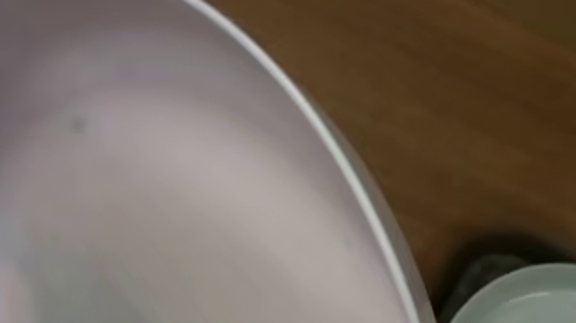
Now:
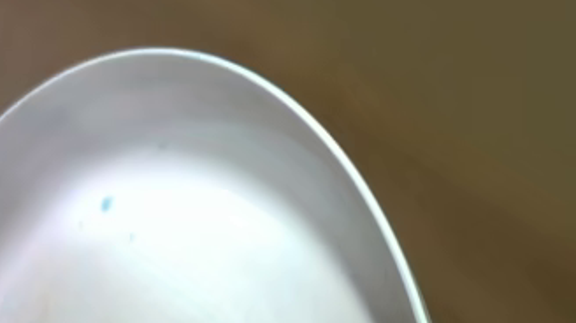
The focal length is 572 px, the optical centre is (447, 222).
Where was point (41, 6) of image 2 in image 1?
[296, 27]
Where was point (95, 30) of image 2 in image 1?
[339, 39]
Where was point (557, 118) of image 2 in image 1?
out of view
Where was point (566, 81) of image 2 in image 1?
out of view
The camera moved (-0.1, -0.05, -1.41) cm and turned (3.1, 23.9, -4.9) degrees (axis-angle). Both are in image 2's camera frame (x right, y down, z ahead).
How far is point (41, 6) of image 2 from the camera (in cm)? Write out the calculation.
In image 1: (296, 27)
Lens distortion: too large to triangulate
Depth by eye ≈ 38.2 cm
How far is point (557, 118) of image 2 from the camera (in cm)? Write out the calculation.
In image 1: out of view, so can't triangulate
Depth by eye ≈ 50.9 cm
